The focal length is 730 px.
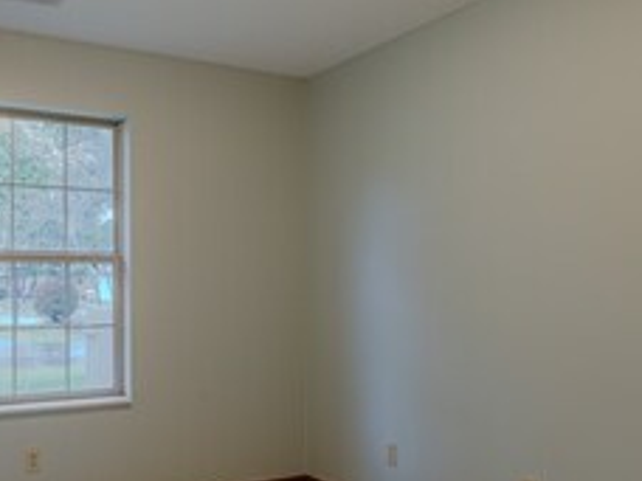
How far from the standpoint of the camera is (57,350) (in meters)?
3.61

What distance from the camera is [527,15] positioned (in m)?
3.23

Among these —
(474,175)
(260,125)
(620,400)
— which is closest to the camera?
(620,400)

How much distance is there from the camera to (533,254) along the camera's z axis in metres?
3.16

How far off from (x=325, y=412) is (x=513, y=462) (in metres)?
1.33

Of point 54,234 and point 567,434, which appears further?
point 54,234

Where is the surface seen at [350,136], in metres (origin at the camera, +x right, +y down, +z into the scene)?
(0.13, -0.57, 4.16)

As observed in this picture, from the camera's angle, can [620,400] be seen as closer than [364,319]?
Yes

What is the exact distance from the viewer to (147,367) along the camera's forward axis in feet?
12.5

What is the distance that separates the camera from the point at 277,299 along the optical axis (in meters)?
4.33

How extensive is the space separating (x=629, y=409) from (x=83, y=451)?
2.47 metres

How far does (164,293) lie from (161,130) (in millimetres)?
887

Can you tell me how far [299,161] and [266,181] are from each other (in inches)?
10.8

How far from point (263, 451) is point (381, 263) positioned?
4.36 feet

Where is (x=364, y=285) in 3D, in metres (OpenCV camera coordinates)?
(0.20, 0.25, 4.00)

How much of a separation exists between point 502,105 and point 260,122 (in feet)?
4.96

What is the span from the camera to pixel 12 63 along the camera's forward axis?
344cm

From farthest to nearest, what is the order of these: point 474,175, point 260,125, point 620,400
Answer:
point 260,125, point 474,175, point 620,400

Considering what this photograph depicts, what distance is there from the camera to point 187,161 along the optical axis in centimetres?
400

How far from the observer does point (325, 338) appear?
4.28 metres

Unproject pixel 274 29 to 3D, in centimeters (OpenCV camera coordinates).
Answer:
(-26, -103, 365)

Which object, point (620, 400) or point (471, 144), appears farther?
point (471, 144)

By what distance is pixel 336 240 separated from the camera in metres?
4.21
